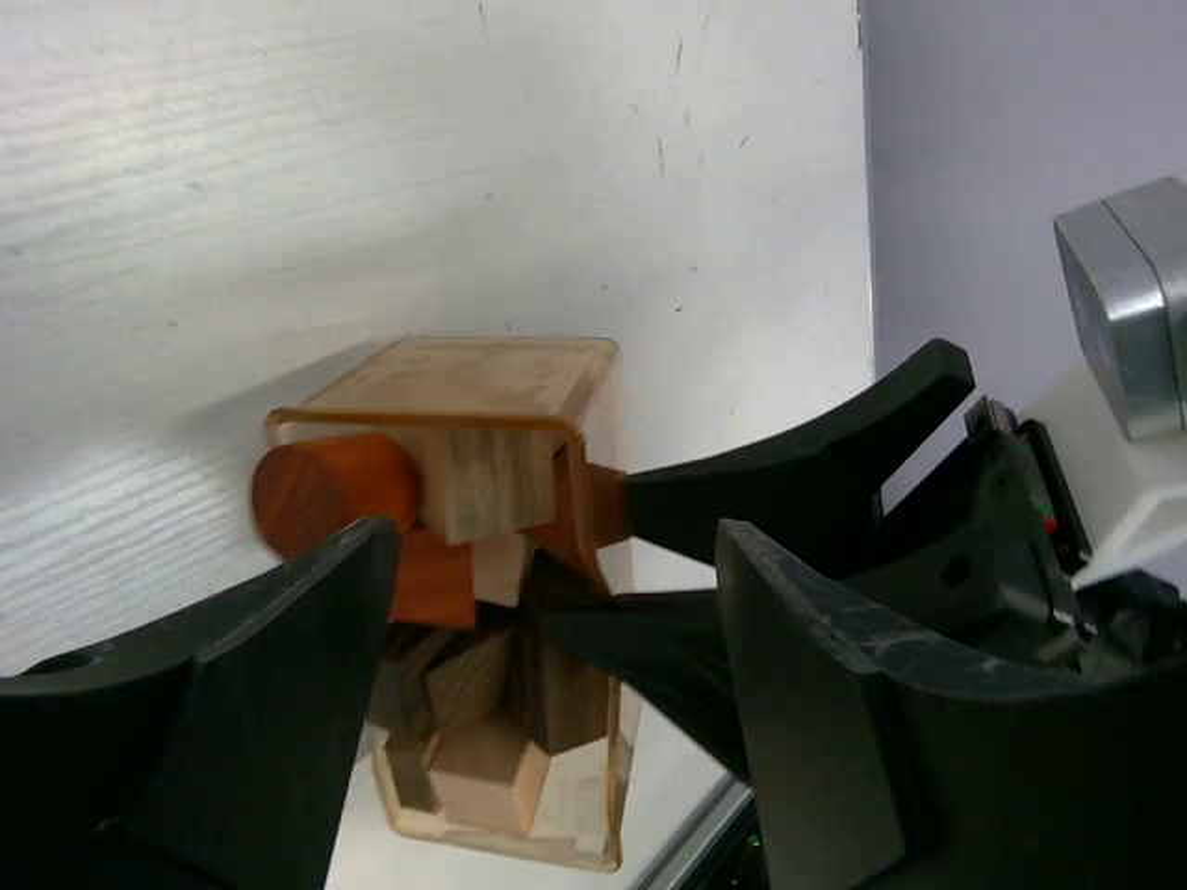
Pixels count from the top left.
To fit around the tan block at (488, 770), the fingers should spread 3 centimetres.
